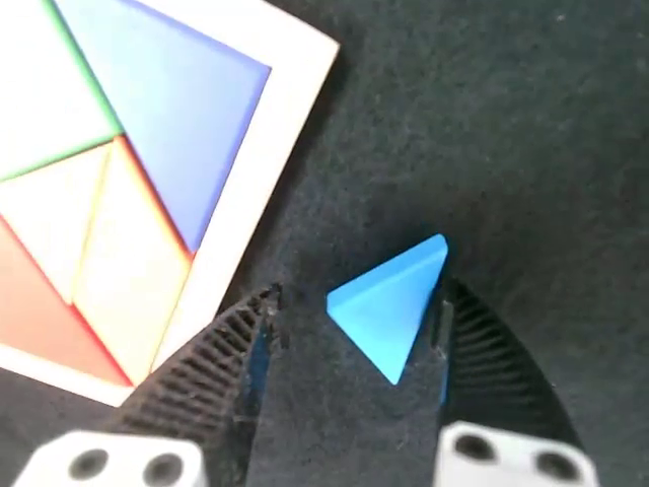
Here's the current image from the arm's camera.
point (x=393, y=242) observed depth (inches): 4.7
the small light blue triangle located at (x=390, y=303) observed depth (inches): 4.8
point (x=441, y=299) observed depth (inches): 4.6
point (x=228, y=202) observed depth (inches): 4.4
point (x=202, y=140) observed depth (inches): 4.1
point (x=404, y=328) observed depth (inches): 4.9
